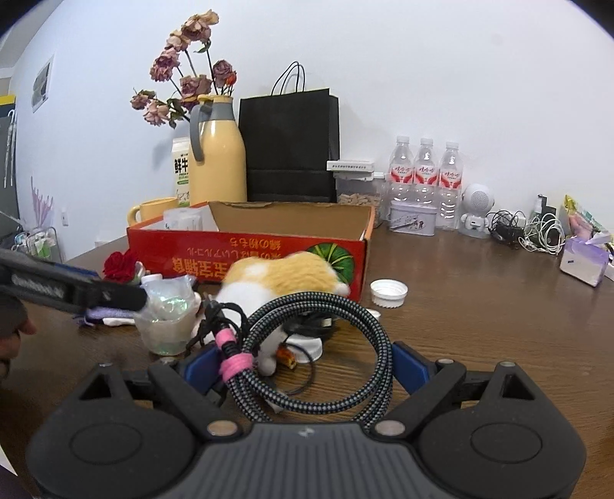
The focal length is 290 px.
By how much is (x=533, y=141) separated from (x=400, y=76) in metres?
0.40

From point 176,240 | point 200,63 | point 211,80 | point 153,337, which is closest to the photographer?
point 153,337

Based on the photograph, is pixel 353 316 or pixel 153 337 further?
pixel 153 337

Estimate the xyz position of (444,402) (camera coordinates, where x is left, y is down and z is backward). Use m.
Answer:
(-0.038, 0.035, -0.067)

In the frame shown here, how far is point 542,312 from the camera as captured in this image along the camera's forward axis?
0.27 meters

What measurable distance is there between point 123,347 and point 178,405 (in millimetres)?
210

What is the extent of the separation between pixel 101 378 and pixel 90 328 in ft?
0.80

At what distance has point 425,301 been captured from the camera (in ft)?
1.01

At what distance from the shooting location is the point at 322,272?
0.24 metres

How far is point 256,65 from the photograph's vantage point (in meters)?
0.66

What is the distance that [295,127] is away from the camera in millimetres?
613

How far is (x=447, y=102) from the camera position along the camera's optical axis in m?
0.56

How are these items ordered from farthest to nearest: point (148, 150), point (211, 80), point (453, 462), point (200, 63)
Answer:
1. point (148, 150)
2. point (200, 63)
3. point (211, 80)
4. point (453, 462)

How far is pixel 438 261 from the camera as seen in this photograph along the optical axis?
1.428ft

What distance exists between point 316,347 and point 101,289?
0.517 feet

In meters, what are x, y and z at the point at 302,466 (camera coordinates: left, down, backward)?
(0.001, 0.035, -0.044)

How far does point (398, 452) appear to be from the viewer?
0.154 feet

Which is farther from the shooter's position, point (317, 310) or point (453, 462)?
point (317, 310)

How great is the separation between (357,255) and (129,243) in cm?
31.1

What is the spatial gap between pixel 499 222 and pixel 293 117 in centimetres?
56.5

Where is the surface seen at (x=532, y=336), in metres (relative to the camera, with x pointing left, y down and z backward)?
(-0.236, 0.063, -0.227)

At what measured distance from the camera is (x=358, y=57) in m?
0.58

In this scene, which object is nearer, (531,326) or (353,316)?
(353,316)
